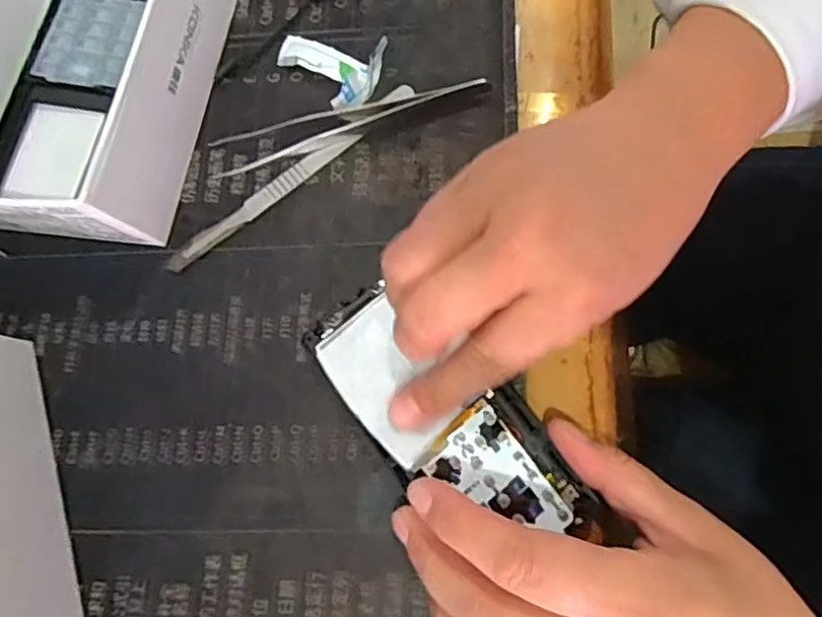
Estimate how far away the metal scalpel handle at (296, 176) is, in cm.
29.1
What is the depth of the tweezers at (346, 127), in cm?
29.4
